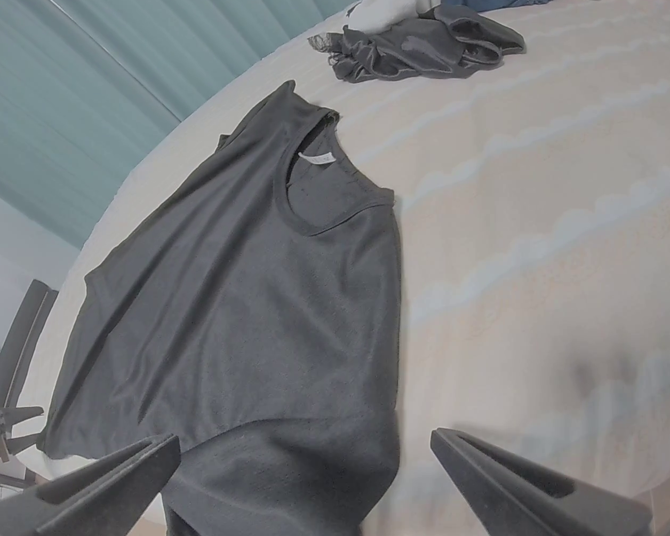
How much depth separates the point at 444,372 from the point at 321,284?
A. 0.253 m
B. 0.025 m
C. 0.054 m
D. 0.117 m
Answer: C.
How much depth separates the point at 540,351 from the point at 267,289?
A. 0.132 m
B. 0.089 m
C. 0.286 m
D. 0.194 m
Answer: B.
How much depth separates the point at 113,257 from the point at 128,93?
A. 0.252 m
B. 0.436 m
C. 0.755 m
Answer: C.
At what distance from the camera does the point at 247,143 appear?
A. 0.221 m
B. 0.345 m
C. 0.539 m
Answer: B.
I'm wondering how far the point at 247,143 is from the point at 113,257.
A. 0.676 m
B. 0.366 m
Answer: B.
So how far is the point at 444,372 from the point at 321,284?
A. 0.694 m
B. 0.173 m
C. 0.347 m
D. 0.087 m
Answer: D.
